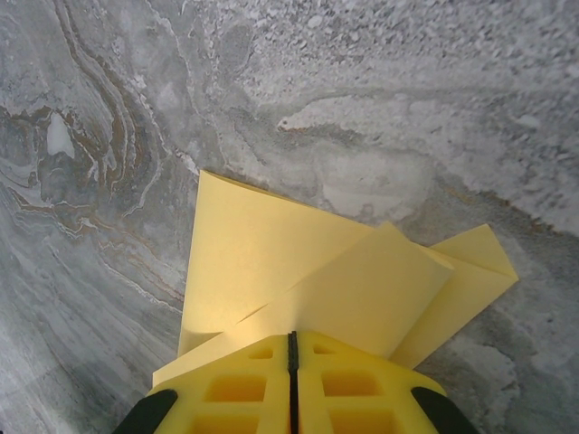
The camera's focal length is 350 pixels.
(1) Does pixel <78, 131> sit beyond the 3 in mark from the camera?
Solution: Yes
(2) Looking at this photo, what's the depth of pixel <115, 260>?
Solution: 13.6 cm or so.
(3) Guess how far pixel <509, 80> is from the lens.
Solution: I'd estimate 6.2 cm.
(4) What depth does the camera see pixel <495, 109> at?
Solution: It's about 6.4 cm away.
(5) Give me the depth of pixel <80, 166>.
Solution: Roughly 13.9 cm from the viewpoint.
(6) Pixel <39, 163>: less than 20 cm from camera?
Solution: Yes
